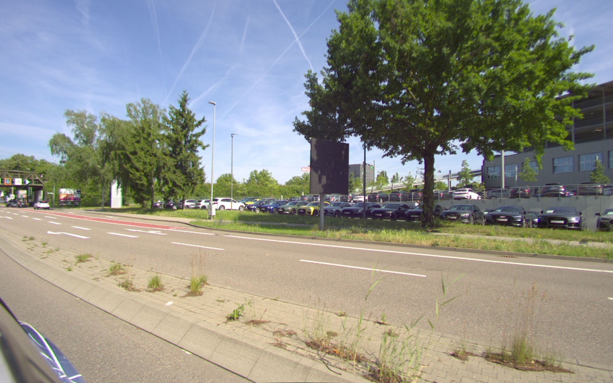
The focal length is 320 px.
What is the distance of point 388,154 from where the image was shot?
59.9 feet

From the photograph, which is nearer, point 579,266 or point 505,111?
point 579,266

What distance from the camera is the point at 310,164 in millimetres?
15594

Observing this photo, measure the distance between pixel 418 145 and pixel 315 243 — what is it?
9.06 metres

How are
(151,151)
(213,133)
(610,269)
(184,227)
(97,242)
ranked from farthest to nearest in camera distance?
(151,151) > (213,133) > (184,227) > (97,242) > (610,269)

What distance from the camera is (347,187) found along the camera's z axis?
17.0m

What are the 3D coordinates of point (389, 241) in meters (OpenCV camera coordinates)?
(3.49, 2.00, 12.73)

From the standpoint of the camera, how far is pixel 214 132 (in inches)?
1115

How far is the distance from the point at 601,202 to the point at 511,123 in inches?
875

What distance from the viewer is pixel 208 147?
117 feet

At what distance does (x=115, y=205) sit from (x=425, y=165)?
5906 centimetres

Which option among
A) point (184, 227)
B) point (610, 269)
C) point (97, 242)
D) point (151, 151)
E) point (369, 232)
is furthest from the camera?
point (151, 151)

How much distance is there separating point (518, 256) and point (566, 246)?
204cm

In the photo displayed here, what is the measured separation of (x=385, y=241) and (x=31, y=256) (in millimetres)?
11036

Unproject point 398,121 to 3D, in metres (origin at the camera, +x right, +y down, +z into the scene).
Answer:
(5.11, -3.55, 16.87)

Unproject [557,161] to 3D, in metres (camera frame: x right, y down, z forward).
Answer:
(51.31, -5.56, 63.82)

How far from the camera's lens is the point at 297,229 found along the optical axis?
701 inches

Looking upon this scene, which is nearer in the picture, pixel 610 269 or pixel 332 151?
pixel 610 269

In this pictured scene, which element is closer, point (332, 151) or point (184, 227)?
point (332, 151)

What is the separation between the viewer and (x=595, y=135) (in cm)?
6674

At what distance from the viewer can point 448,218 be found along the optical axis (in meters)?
20.2

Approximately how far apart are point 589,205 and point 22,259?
121 ft

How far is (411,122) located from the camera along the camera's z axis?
16.7 metres
